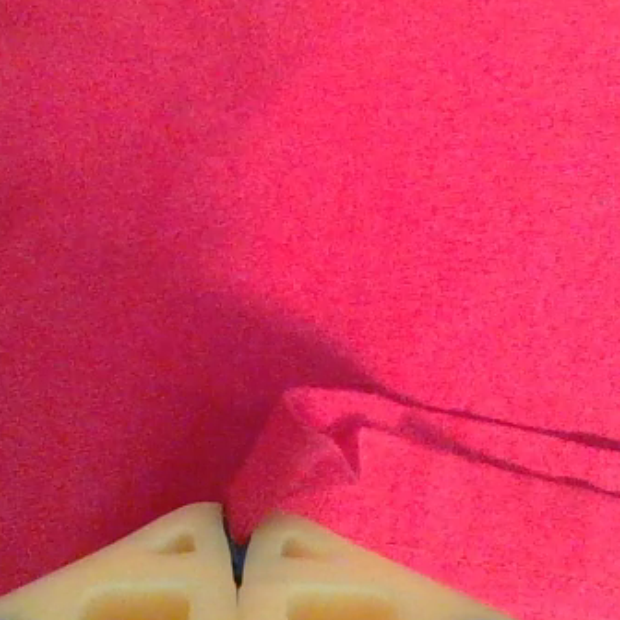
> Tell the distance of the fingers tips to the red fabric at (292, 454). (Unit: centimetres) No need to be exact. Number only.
2
